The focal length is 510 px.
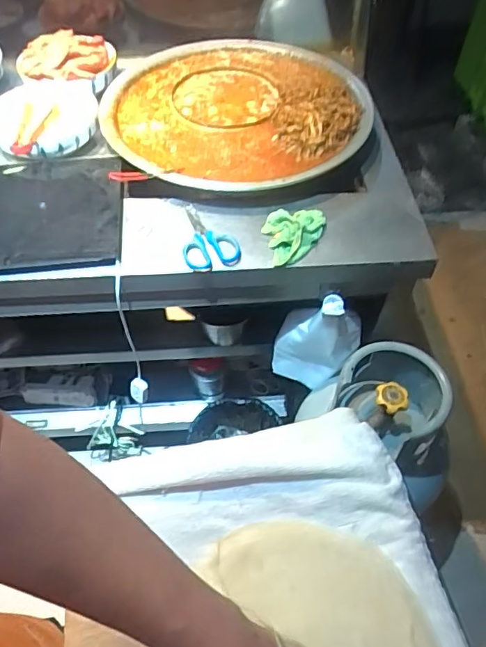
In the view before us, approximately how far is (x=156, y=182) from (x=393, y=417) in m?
0.629

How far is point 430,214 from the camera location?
222.3cm

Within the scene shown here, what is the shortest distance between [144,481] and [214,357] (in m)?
0.689

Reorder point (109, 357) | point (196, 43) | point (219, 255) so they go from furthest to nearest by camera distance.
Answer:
point (196, 43) → point (109, 357) → point (219, 255)

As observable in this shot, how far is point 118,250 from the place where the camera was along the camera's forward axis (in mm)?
917

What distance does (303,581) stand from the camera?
20.03 inches

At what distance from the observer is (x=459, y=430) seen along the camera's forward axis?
1.688 metres

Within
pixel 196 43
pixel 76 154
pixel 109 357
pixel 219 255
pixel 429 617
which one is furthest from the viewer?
pixel 196 43

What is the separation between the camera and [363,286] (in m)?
0.972

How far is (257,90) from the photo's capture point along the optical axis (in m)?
1.210

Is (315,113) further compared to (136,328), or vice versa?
(136,328)

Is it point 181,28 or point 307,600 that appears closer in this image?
point 307,600

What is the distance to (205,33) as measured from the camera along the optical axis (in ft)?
4.535

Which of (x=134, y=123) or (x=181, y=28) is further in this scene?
(x=181, y=28)

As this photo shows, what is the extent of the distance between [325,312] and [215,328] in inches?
10.38

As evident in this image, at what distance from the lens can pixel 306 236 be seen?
922 millimetres

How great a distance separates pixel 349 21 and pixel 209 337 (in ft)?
3.134

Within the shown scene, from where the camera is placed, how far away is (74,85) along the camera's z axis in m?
1.167

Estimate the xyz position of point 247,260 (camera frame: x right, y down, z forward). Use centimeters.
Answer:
(0.8, -11.3, 92.1)

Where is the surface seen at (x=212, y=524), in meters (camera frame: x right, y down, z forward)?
(-0.032, 0.209, 0.534)

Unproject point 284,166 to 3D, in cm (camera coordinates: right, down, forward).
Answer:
(8.2, -31.1, 101.5)

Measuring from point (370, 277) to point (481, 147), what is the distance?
177.7 cm

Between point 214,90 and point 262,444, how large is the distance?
0.932 meters
